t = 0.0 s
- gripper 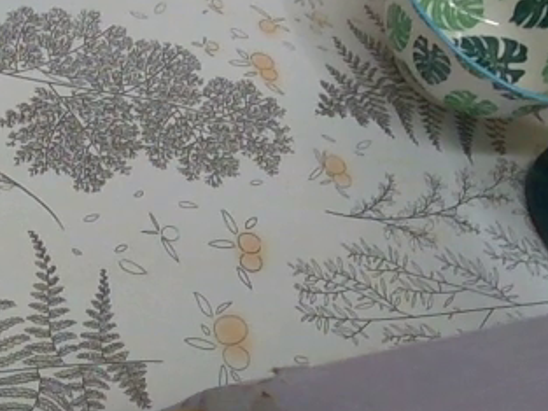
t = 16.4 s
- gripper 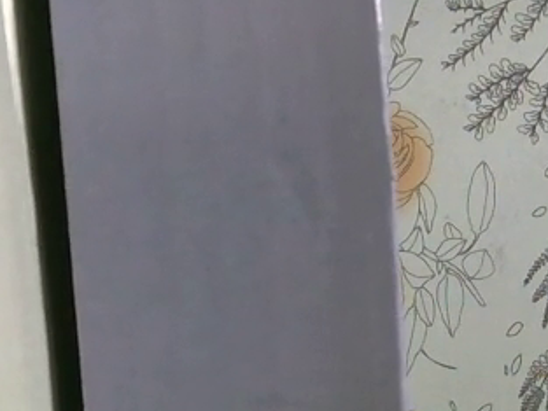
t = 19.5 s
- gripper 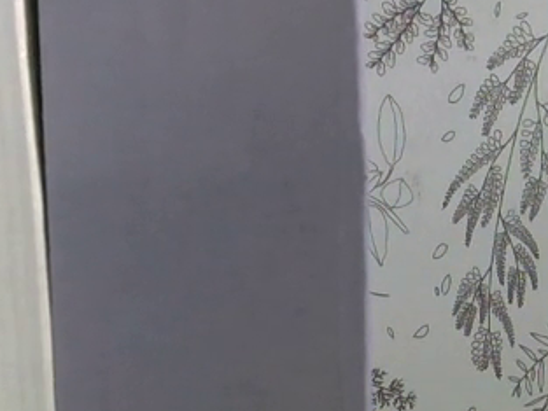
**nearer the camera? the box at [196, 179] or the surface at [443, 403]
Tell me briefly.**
The box at [196, 179], it seems.

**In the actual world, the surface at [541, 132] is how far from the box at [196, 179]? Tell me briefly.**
Best guess: 7.4 inches.

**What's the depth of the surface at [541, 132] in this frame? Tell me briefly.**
Roughly 8.6 inches from the viewpoint.

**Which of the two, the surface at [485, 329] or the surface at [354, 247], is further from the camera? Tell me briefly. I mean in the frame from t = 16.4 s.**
The surface at [485, 329], I'd say.

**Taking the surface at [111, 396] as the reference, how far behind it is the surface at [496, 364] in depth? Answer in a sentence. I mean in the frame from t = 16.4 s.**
The surface at [496, 364] is 6.0 inches farther back.

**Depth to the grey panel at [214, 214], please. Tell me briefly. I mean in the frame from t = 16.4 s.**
2.1 inches.

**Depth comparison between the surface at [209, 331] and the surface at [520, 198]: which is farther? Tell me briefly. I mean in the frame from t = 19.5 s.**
Looks like the surface at [520, 198].

